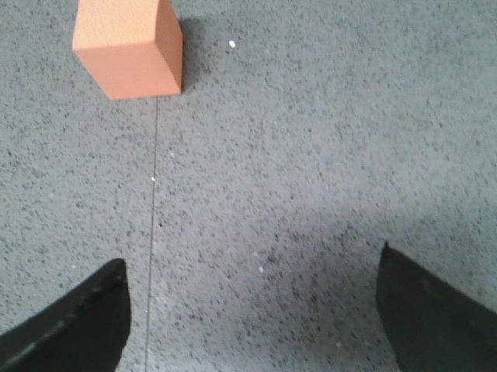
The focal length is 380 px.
distance from fingertips to the orange cube? Measure in inches. No need to be exact. Spell it out.
eight inches
